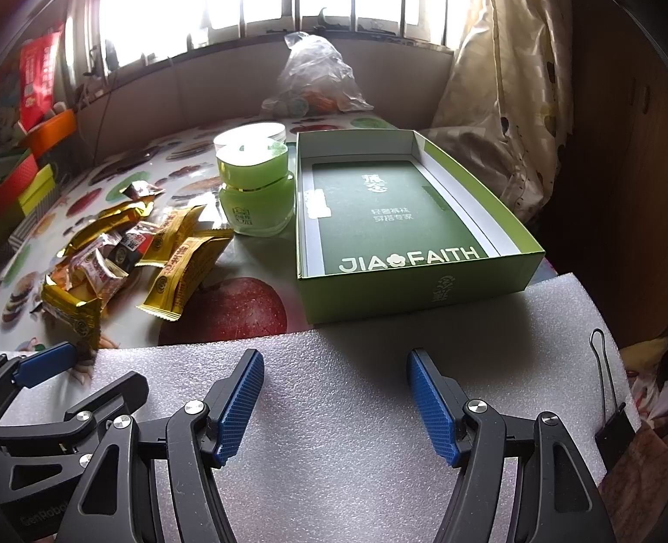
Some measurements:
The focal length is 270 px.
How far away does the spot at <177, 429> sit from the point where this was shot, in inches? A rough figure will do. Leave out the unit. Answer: 2
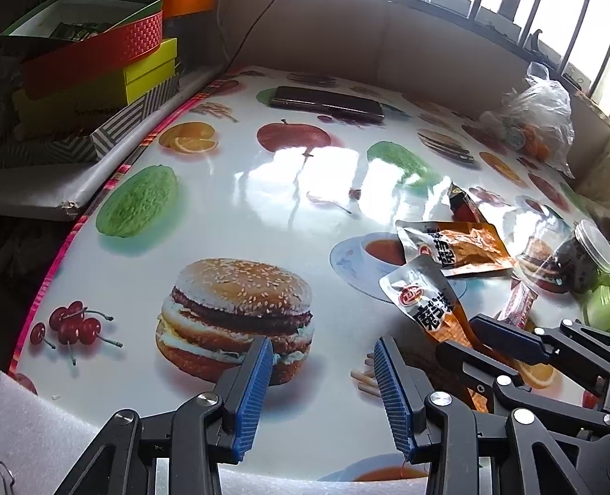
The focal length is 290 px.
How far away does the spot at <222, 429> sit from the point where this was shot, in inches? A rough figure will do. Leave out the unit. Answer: 3
